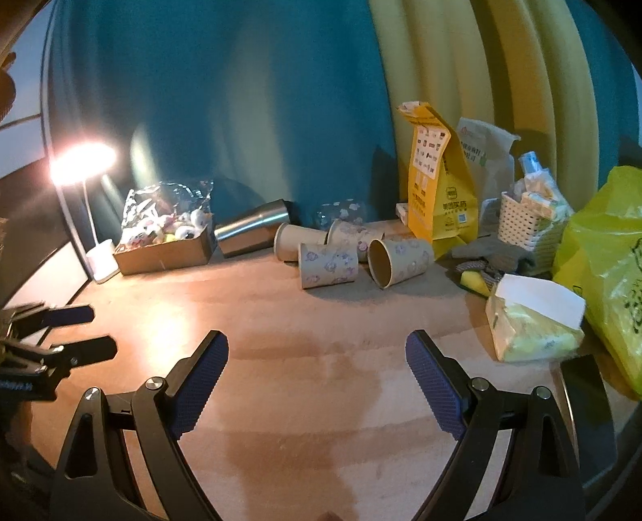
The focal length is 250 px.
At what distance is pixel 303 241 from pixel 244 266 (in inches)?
5.06

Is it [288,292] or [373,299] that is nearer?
[373,299]

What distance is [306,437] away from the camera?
179 millimetres

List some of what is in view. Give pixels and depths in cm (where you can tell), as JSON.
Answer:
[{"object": "green plastic bag", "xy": [608, 261]}, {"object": "open-mouthed cup", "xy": [399, 259], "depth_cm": 31.1}, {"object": "blue wall", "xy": [240, 100], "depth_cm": 41.0}, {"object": "yellow paper bag", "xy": [440, 188], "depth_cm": 33.5}, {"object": "steel tumbler", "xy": [252, 231], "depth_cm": 46.1}, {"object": "bare counter", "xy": [321, 403], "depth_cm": 21.0}]

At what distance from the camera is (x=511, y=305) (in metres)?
0.204

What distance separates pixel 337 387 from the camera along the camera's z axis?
0.223m

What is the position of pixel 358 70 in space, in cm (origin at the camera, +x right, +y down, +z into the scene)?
(7.7, -38.8, 39.6)

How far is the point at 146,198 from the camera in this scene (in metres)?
0.446

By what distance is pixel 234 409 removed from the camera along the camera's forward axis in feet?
0.676

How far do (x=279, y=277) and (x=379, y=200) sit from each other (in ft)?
0.987

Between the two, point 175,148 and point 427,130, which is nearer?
point 427,130

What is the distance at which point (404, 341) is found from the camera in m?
0.263

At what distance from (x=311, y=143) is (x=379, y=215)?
0.228 m

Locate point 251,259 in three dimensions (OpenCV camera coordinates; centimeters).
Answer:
(-13.5, -0.3, 46.8)

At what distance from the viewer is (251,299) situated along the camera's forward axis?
1.184 feet

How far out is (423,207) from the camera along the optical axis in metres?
0.381

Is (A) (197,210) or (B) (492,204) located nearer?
(B) (492,204)

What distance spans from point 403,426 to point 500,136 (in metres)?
0.440
